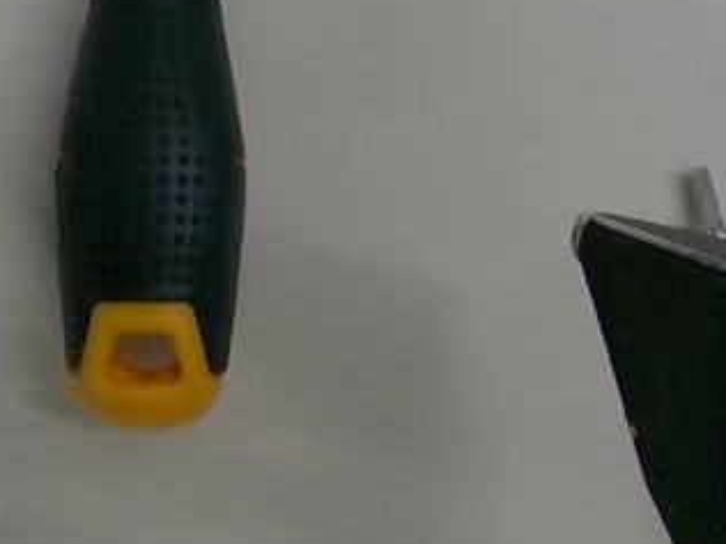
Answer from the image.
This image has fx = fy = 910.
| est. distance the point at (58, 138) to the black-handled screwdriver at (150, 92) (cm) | 1.7 |
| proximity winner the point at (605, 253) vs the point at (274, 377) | point at (605, 253) |
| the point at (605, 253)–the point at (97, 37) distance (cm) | 7.1 |
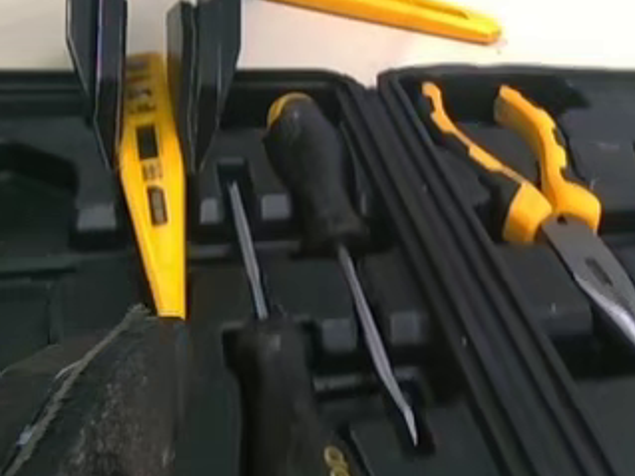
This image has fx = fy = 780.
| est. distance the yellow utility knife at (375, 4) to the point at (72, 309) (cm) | 27.4 |
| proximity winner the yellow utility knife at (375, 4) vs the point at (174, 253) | point at (174, 253) |
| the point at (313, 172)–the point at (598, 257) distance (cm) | 9.5 |
